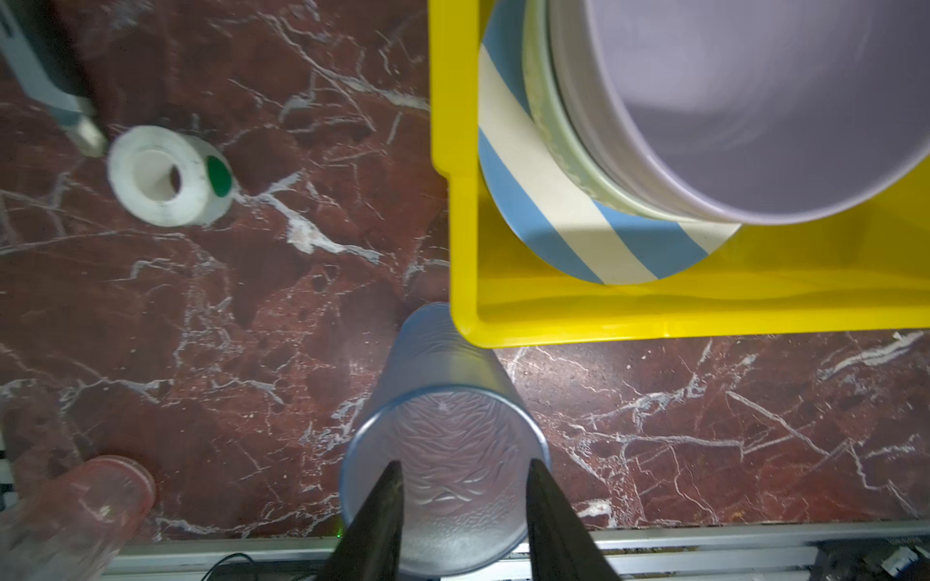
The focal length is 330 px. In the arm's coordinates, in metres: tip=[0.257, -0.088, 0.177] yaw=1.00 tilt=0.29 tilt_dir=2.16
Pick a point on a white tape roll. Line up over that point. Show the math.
White tape roll: at (169, 174)
Going straight down, the gripper lands at: (436, 313)
Gap right in the image: about -0.165 m
Gap up in the image: about 0.094 m
Image right, in the arm's axes = (cos(yaw), sin(yaw)) = (cos(1.00), sin(1.00)) = (0.540, 0.841)
Image up, in the arm's axes = (-sin(yaw), cos(yaw)) = (-0.841, 0.540)
Move = gap right * image right + gap up * image up = -0.165 * (0.540, 0.841) + 0.094 * (-0.841, 0.540) = (-0.168, -0.088) m
New position = tip + move = (0.257, -0.088) + (-0.168, -0.088) = (0.089, -0.176) m
Distance to move = sqrt((-0.168)^2 + (-0.088)^2) = 0.190 m
Lined up to begin with (within 0.02 m)? 0.190 >= 0.02, so no
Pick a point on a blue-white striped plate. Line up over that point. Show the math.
Blue-white striped plate: at (608, 247)
Going straight down, the gripper lands at: (436, 313)
Gap right in the image: about 0.112 m
Gap up in the image: about 0.051 m
Image right, in the arm's axes = (cos(yaw), sin(yaw)) = (cos(1.00), sin(1.00)) = (0.540, 0.841)
Image up, in the arm's axes = (-sin(yaw), cos(yaw)) = (-0.841, 0.540)
Move = gap right * image right + gap up * image up = 0.112 * (0.540, 0.841) + 0.051 * (-0.841, 0.540) = (0.018, 0.122) m
New position = tip + move = (0.257, -0.088) + (0.018, 0.122) = (0.275, 0.034) m
Distance to move = sqrt(0.018^2 + 0.122^2) = 0.123 m
Lined up to begin with (within 0.02 m)? 0.123 >= 0.02, so no
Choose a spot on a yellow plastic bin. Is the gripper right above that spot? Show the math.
Yellow plastic bin: at (537, 303)
Going straight down, the gripper lands at: (436, 313)
Gap right in the image: about 0.054 m
Gap up in the image: about 0.024 m
Image right, in the arm's axes = (cos(yaw), sin(yaw)) = (cos(1.00), sin(1.00)) = (0.540, 0.841)
Image up, in the arm's axes = (-sin(yaw), cos(yaw)) = (-0.841, 0.540)
Move = gap right * image right + gap up * image up = 0.054 * (0.540, 0.841) + 0.024 * (-0.841, 0.540) = (0.009, 0.058) m
New position = tip + move = (0.257, -0.088) + (0.009, 0.058) = (0.266, -0.030) m
Distance to move = sqrt(0.009^2 + 0.058^2) = 0.059 m
Lined up (within 0.02 m)? 0.059 >= 0.02, so no
